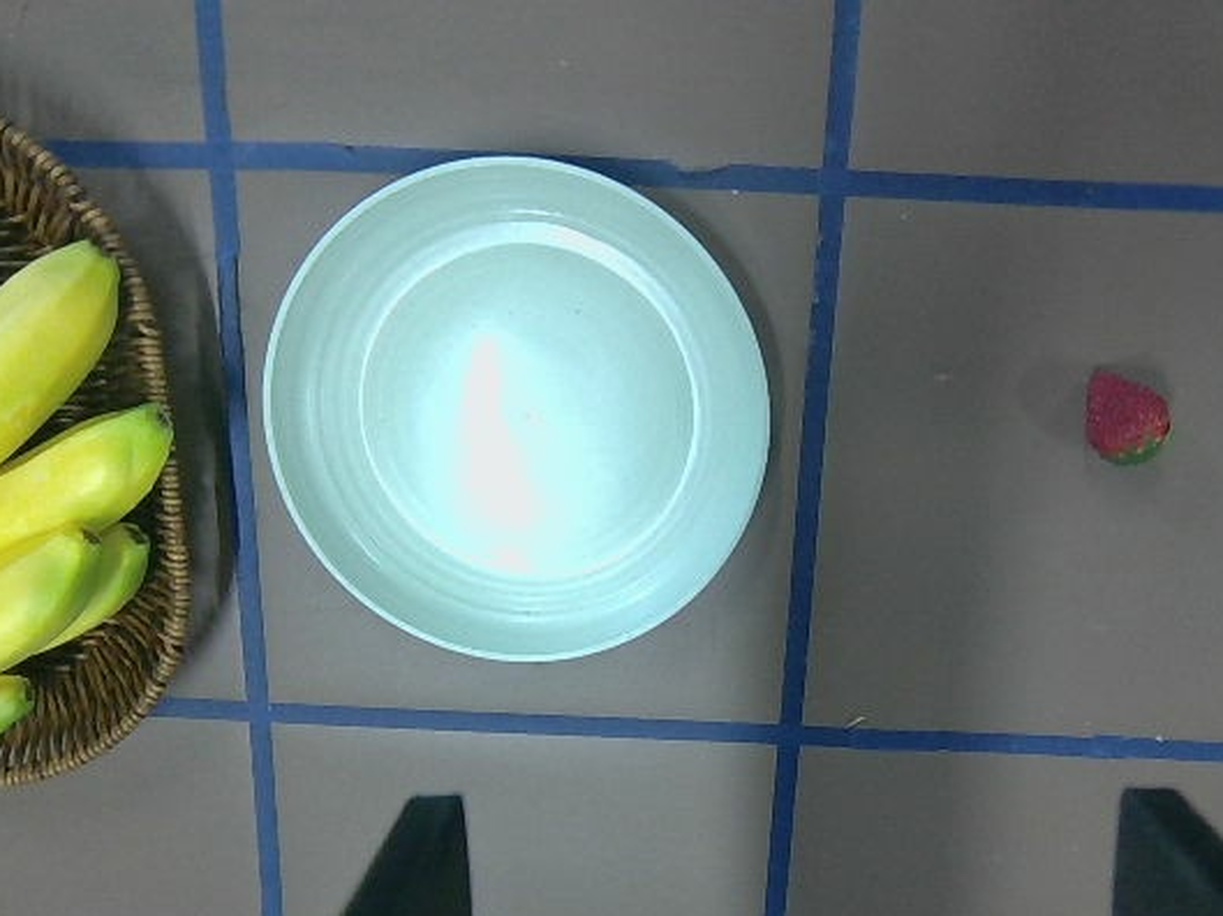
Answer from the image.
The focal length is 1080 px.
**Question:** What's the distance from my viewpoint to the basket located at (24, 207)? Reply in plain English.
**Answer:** The depth is 410 millimeters.

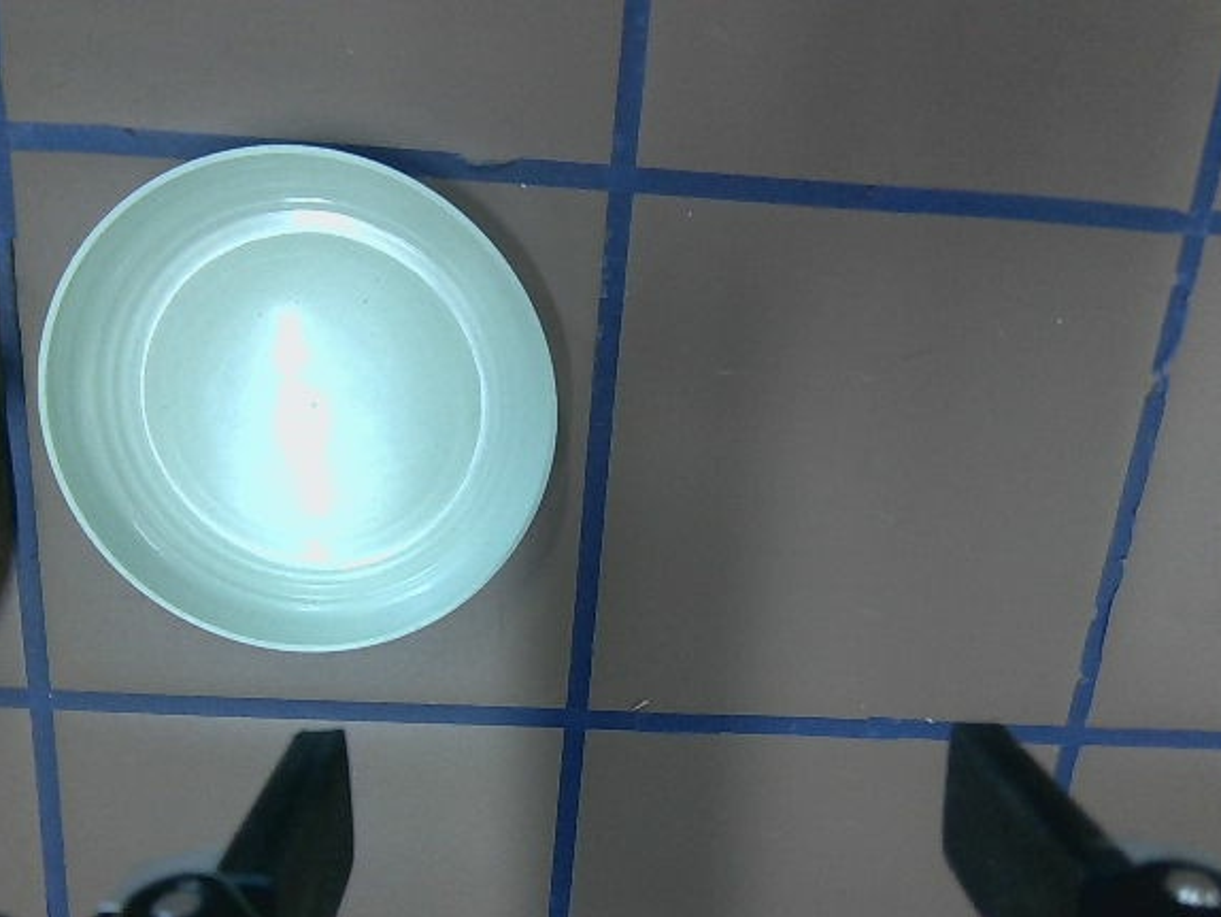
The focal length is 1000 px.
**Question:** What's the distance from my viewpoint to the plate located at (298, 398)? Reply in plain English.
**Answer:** The depth is 403 millimeters.

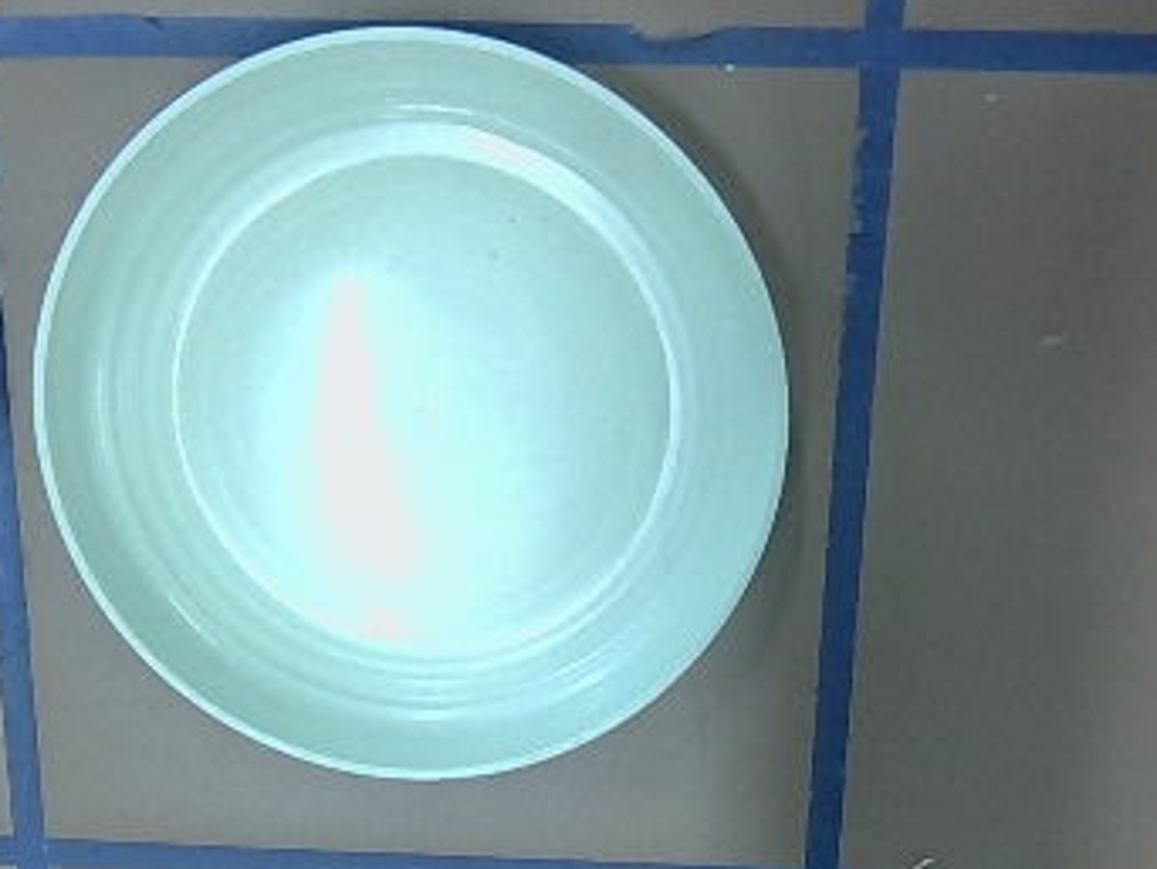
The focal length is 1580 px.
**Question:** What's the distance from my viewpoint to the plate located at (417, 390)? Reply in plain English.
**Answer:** The depth is 428 millimeters.

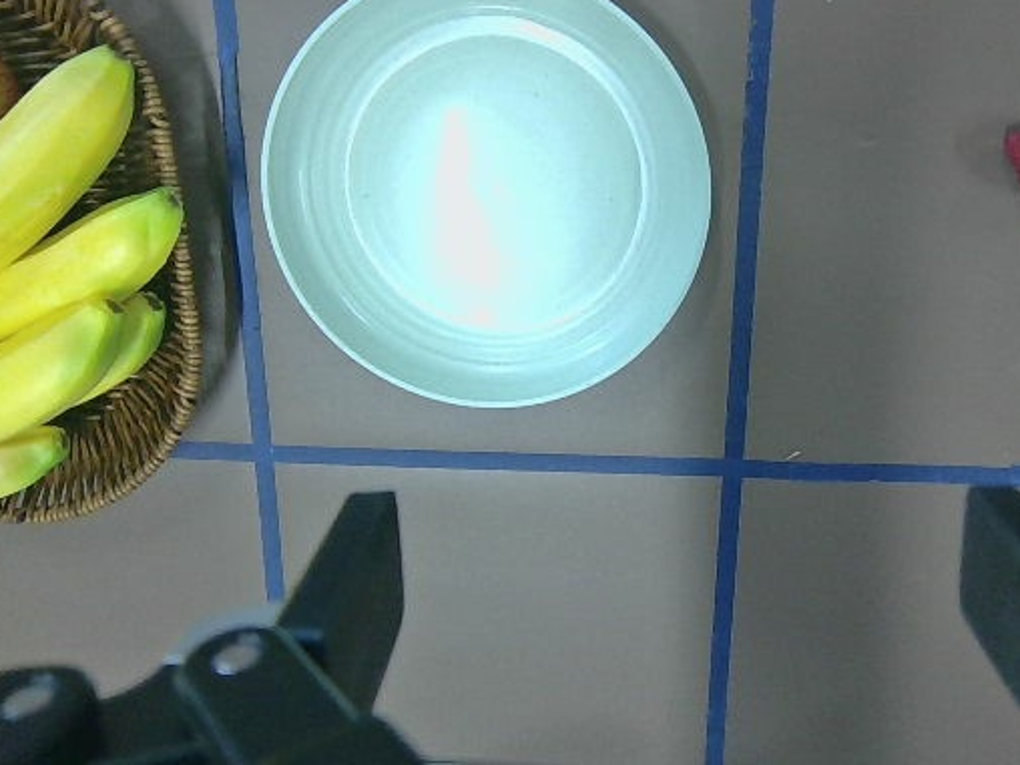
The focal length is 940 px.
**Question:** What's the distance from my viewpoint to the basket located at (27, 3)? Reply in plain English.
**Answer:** The depth is 406 millimeters.

